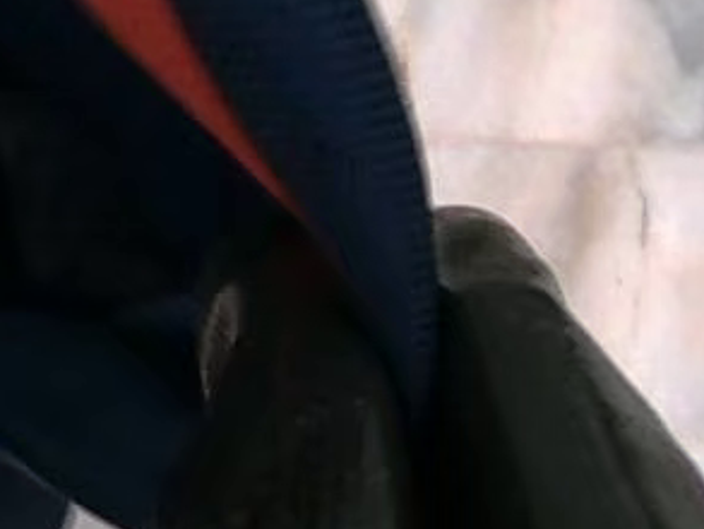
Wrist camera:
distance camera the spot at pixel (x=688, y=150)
About 93 cm
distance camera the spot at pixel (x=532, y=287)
About 7 cm
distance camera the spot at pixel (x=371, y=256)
About 7 cm
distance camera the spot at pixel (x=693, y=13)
About 100 cm
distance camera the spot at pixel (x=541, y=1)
About 100 cm
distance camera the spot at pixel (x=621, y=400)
About 6 cm
